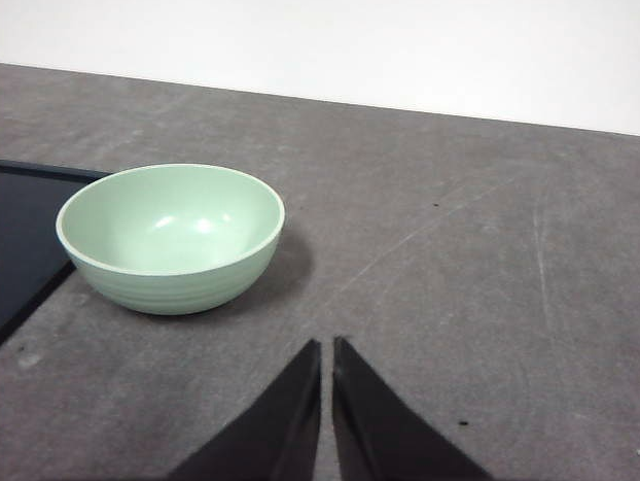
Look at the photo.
Prompt: If I'm looking through this camera, how far away is the spot at pixel (298, 362)?
Response: 10.9 centimeters

Prompt: How far apart are the spot at pixel (602, 243) and the spot at pixel (280, 78) in real space, point to point?
Response: 48.2 centimeters

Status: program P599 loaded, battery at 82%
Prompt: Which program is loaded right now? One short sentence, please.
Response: Program P599 is loaded.

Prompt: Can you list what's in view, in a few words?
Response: Bowl, black flat item, grey surface, gripper fingers

Prompt: Camera-to-spot at pixel (192, 84) range?
Response: 70.8 centimeters

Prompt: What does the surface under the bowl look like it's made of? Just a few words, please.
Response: Grey stone or concrete-like material

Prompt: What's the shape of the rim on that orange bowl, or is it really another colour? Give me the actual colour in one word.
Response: Green

Prompt: How far does the camera sit from the green bowl at (171, 236)?
Response: 35.9 centimeters

